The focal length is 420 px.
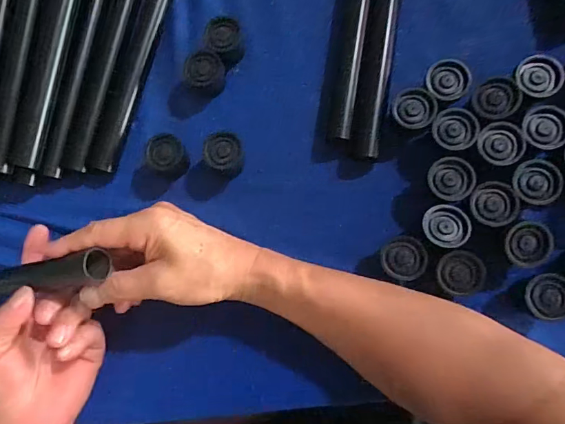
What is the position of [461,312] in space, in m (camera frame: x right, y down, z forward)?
(0.127, 0.072, 0.306)

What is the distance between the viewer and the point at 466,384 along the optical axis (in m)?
0.281

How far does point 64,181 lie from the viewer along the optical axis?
39.1 cm

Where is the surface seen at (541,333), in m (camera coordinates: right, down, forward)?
(0.377, 0.177, 0.637)

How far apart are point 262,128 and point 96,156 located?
160 millimetres

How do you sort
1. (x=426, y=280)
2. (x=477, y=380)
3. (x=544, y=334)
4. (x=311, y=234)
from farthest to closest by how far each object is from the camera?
1. (x=544, y=334)
2. (x=311, y=234)
3. (x=426, y=280)
4. (x=477, y=380)

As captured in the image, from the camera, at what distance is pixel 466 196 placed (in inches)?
13.34

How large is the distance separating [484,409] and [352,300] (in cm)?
10.5

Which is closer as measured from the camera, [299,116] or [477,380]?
[477,380]

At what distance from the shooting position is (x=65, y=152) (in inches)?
15.23

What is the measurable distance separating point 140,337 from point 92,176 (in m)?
0.203

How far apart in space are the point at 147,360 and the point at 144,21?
1.206 feet

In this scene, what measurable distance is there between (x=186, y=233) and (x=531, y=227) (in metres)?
0.258

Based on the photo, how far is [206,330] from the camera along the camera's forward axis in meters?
0.482

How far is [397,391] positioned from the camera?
317mm

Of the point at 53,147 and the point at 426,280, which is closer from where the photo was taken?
the point at 426,280

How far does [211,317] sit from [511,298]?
0.304 m

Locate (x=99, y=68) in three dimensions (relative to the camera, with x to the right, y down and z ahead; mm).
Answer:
(-178, -139, 393)

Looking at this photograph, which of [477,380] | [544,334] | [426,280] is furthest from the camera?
[544,334]

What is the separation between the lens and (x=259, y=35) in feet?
1.325

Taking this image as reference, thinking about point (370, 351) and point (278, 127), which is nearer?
point (370, 351)

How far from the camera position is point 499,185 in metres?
0.337

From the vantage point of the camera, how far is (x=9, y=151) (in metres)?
0.368
